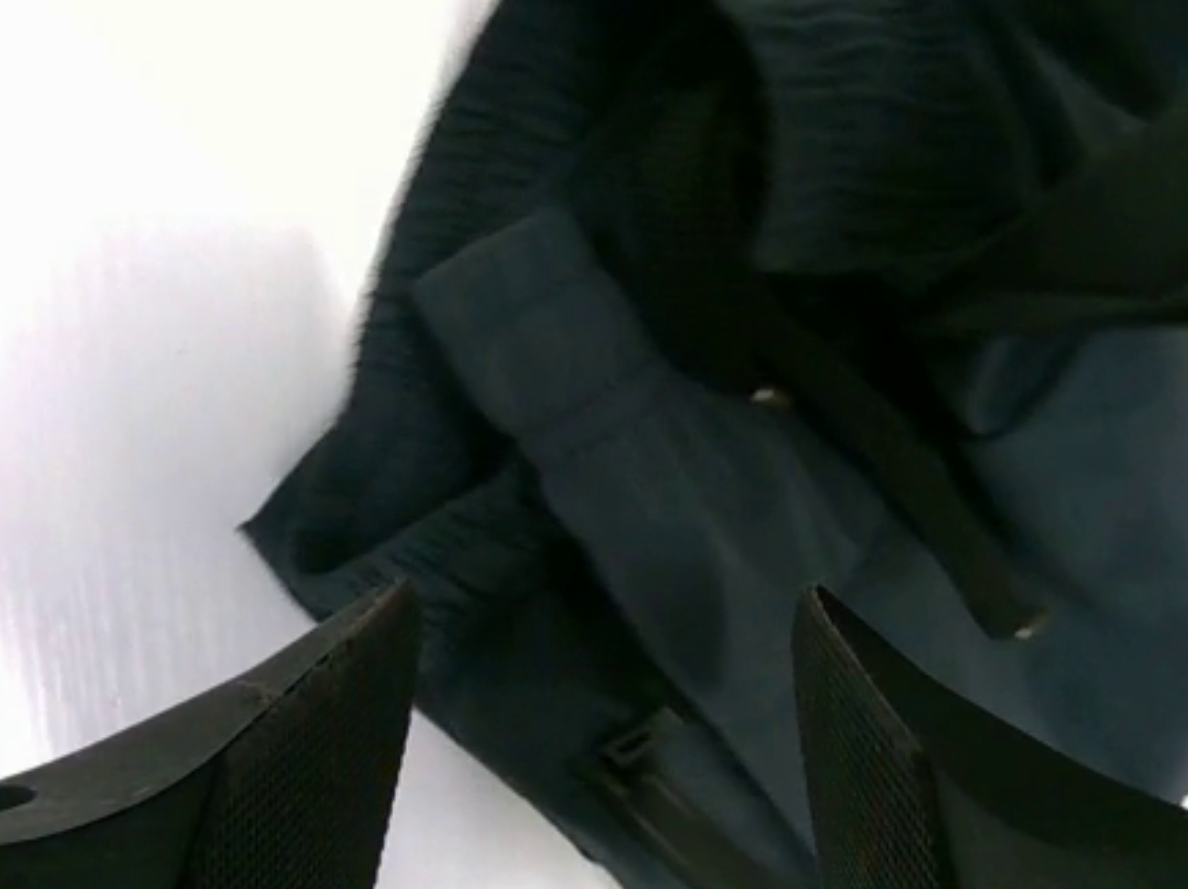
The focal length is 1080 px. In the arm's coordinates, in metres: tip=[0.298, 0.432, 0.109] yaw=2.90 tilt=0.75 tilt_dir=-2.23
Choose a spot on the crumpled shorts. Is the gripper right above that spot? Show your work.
Crumpled shorts: pixel (840, 451)
Where the gripper would land: (501, 509)
Error right in the image ≈ 0.069 m
Error up in the image ≈ 0.009 m
Image right, in the arm's axes = (cos(yaw), sin(yaw)) = (cos(2.90), sin(2.90)) = (-0.971, 0.239)
Image up, in the arm's axes = (-sin(yaw), cos(yaw)) = (-0.239, -0.971)
Move = error right × image right + error up × image up = 0.069 × (-0.971, 0.239) + 0.009 × (-0.239, -0.971) = (-0.069, 0.008) m
New position = tip + move = (0.298, 0.432) + (-0.069, 0.008) = (0.229, 0.440) m
Length of the move = √((-0.069)² + 0.008²) = 0.069 m
Lined up (within 0.02 m)? 0.069 ≥ 0.02, so no
